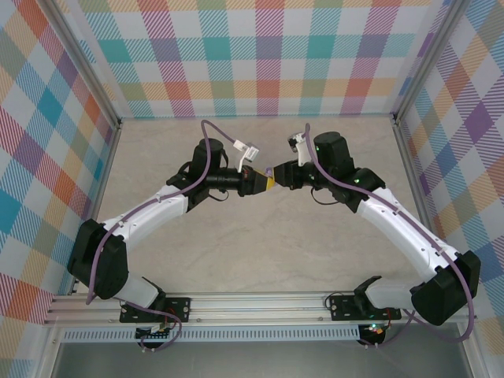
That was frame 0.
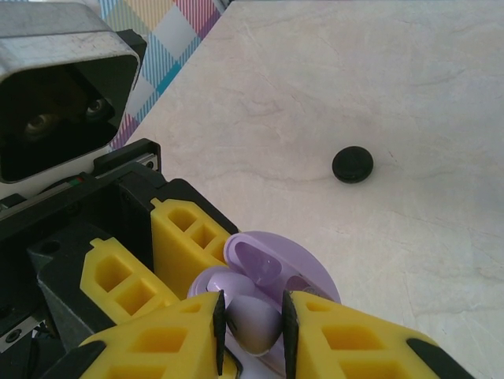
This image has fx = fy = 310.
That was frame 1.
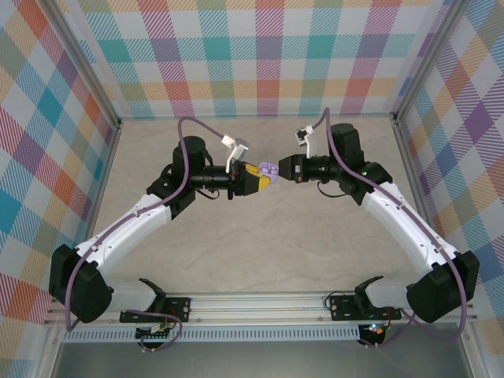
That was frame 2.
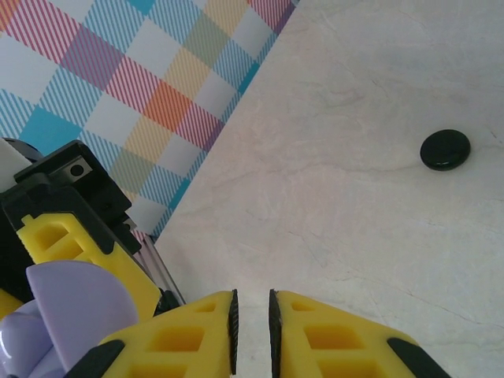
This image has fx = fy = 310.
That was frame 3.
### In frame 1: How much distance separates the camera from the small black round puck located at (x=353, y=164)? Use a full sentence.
The photo places the small black round puck located at (x=353, y=164) at a depth of 37.7cm.

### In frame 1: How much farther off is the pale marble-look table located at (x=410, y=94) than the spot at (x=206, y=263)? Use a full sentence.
Relative to the spot at (x=206, y=263), the pale marble-look table located at (x=410, y=94) is further back by 28.4cm.

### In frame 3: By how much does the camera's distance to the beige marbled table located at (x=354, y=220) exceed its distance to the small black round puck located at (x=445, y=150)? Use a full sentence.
The depth offset of the beige marbled table located at (x=354, y=220) relative to the small black round puck located at (x=445, y=150) is 6.4cm.

